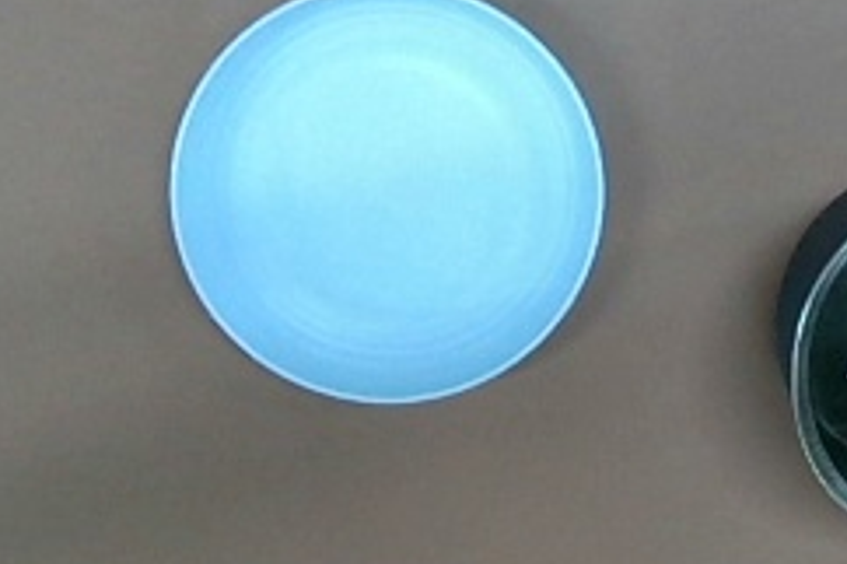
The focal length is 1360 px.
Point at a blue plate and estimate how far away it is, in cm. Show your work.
Position in the image: (383, 166)
Edges: (173, 190), (603, 190)
Apparent span = 603 - 173 = 430 px
Real span ~ 19.9 cm
Distance from the camera = focal length * real span / apparent span = 1360 * 19.9 / 430 = 62.9 cm
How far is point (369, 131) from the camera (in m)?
0.65
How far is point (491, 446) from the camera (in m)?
0.66
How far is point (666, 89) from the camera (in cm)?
65.0
